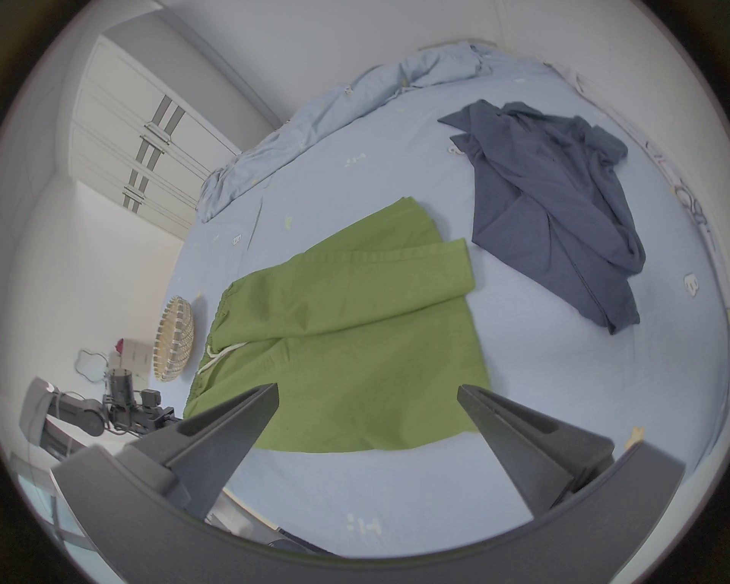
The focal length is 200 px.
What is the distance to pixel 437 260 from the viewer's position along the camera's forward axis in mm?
217

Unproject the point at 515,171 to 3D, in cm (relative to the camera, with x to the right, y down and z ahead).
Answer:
(20.2, -16.1, 19.8)

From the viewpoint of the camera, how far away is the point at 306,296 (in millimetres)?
271

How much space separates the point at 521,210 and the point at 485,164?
3.97 inches

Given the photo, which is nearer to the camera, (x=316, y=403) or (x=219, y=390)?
(x=316, y=403)

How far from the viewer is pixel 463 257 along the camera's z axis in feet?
0.674

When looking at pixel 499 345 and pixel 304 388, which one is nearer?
pixel 499 345

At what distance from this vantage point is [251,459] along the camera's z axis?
9.61 inches

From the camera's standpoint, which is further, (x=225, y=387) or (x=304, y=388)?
(x=225, y=387)

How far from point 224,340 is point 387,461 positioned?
0.326 m

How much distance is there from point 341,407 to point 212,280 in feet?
1.817

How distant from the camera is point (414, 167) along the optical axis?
30.1 cm

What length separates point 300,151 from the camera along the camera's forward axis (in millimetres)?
528

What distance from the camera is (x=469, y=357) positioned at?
0.175m

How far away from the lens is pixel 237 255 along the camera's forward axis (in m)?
0.469

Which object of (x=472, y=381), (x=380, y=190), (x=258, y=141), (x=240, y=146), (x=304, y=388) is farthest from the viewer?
(x=258, y=141)

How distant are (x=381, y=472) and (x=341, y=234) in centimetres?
31.5

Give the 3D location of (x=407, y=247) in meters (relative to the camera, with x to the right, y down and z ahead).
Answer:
(0.054, -0.055, 0.240)

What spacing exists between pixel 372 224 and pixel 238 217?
1.803 ft

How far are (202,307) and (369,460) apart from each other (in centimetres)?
58.9

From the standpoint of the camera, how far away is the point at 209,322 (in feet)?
1.427

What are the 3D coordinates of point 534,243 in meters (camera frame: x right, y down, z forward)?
(0.189, -0.053, 0.173)

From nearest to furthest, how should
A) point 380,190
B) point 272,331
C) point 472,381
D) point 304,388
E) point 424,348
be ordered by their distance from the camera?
point 472,381 → point 424,348 → point 304,388 → point 272,331 → point 380,190
